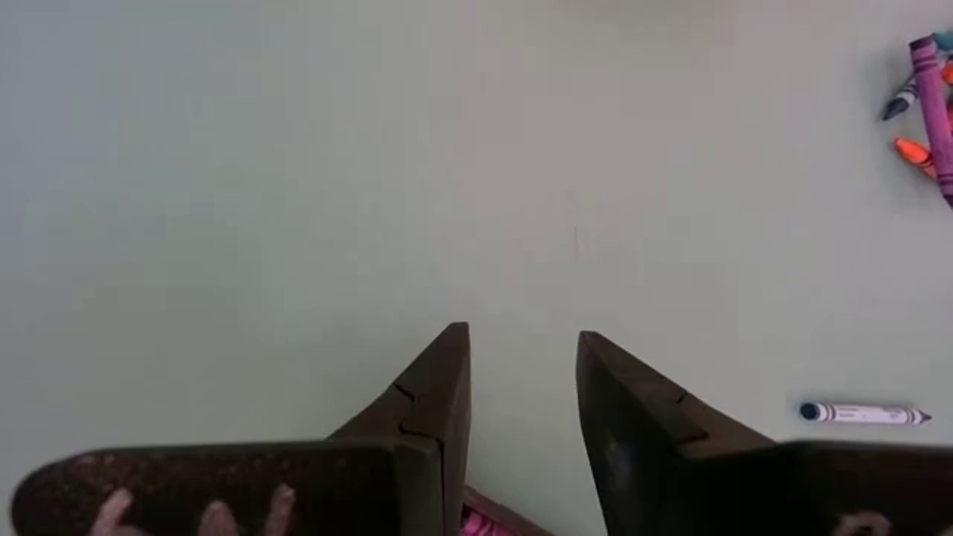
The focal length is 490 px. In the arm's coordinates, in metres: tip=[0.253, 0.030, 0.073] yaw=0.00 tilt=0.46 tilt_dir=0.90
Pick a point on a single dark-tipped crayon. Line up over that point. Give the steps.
Single dark-tipped crayon: pixel (862, 413)
Spot straight below the gripper: (440, 316)
Error right in the picture ≈ 0.227 m
Error up in the picture ≈ -0.057 m
Picture right, in the arm's axes = (cos(yaw), sin(yaw)) = (cos(0.00), sin(0.00)) = (1.000, 0.000)
Picture up, in the arm's axes = (-sin(yaw), cos(yaw)) = (0.000, 1.000)
Move = error right × picture right + error up × picture up = 0.227 × (1.000, 0.000) + (-0.057) × (0.000, 1.000) = (0.227, -0.057) m
New position = tip + move = (0.253, 0.030) + (0.227, -0.057) = (0.480, -0.027) m
Distance to move = √(0.227² + (-0.057)²) = 0.234 m
Lined up already (within 0.02 m)? 0.234 ≥ 0.02, so no
